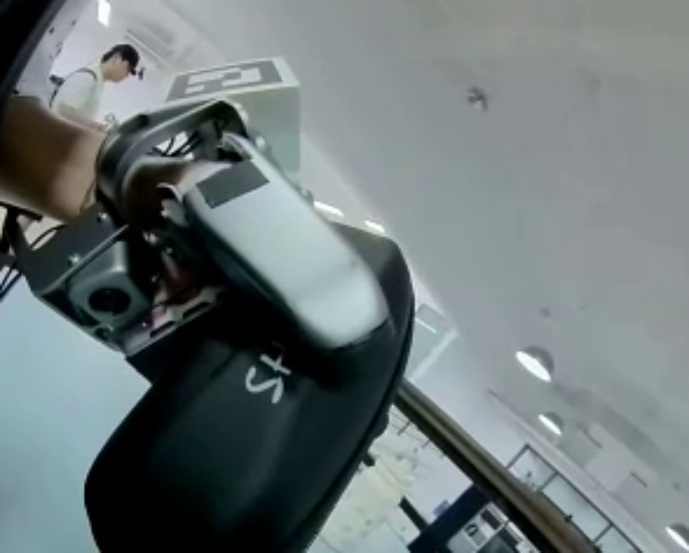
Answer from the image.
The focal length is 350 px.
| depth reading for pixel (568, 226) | 3.6 m |
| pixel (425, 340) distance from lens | 6.5 m |
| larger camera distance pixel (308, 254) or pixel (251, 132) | pixel (251, 132) |
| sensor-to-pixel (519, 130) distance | 3.3 m |
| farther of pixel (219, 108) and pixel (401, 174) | pixel (401, 174) |
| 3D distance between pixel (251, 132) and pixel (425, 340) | 6.7 m |
